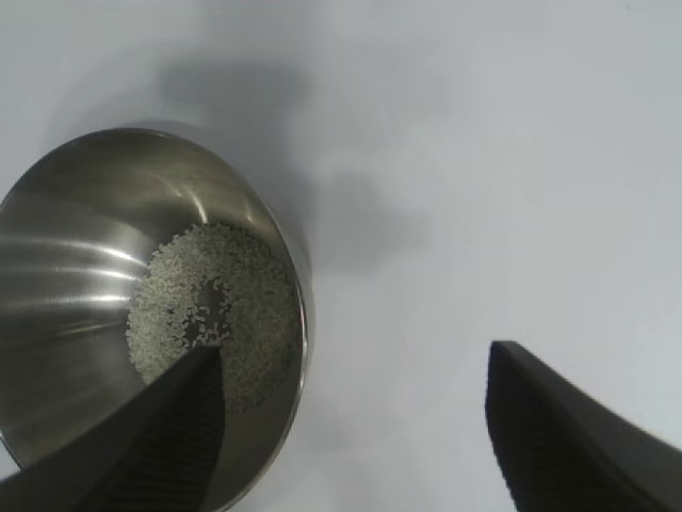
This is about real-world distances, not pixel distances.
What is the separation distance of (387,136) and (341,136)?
0.03 m

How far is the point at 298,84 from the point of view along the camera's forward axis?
1.181 feet

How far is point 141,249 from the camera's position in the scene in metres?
0.35

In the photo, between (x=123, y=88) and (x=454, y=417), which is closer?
(x=454, y=417)

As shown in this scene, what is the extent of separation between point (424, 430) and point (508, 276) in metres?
0.10

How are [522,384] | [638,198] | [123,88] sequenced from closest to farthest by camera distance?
[522,384], [638,198], [123,88]

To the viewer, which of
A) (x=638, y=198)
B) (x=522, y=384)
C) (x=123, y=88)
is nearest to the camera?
(x=522, y=384)

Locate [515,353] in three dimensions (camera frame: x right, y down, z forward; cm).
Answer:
(3.4, 2.2, 11.1)

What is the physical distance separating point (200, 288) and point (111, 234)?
0.06m

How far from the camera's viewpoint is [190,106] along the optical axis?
377 millimetres

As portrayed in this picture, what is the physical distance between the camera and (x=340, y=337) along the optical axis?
1.110 ft

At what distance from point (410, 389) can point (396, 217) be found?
4.11 inches

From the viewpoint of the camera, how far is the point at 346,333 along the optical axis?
338 mm

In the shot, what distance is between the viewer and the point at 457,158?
13.08 inches

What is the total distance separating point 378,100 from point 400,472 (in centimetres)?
22.6

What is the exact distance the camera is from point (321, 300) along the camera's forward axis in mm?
344

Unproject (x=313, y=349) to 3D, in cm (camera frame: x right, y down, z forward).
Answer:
(-1.9, 6.5, 33.6)

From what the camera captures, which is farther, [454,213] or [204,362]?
[454,213]

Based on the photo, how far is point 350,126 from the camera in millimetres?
349

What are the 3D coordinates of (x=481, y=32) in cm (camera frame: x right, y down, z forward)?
(8.3, -12.9, 33.6)

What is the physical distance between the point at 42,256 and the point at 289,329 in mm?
146

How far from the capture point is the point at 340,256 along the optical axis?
0.34 metres

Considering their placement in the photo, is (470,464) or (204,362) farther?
(470,464)
